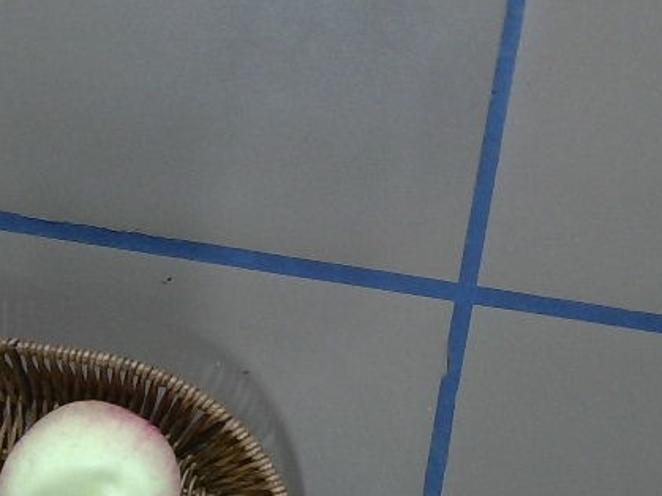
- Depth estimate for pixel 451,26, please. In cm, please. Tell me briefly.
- About 40.1 cm.
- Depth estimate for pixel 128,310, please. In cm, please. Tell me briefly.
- Looks like 38.2 cm.
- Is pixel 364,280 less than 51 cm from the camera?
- Yes.
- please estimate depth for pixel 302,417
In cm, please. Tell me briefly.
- Somewhere near 38.7 cm.
